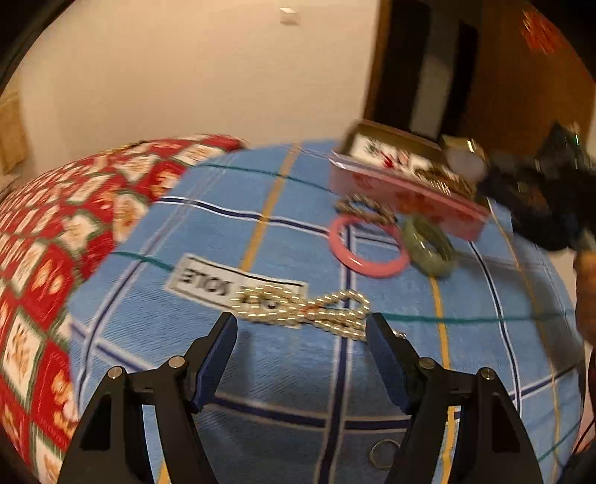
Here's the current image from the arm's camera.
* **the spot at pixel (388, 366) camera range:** 83 mm
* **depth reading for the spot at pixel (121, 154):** 351 mm
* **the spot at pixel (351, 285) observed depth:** 171 mm
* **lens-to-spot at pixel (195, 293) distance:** 146 mm
